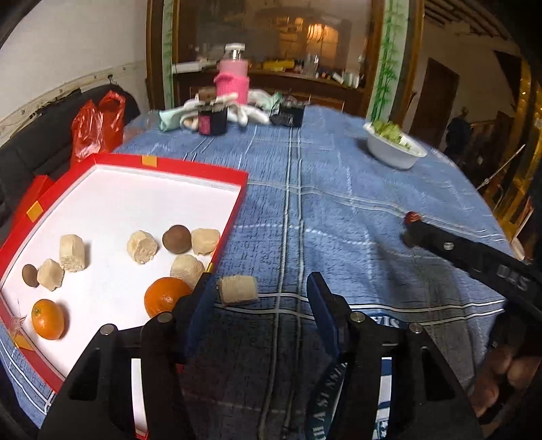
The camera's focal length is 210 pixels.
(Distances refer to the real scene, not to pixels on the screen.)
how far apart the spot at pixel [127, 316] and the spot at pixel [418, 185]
46.5 cm
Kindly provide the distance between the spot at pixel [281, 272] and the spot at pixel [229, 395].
10.4 cm
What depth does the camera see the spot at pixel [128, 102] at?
99.9 cm
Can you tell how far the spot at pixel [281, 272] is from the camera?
16.7 cm
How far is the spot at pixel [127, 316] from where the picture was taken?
12.0 cm
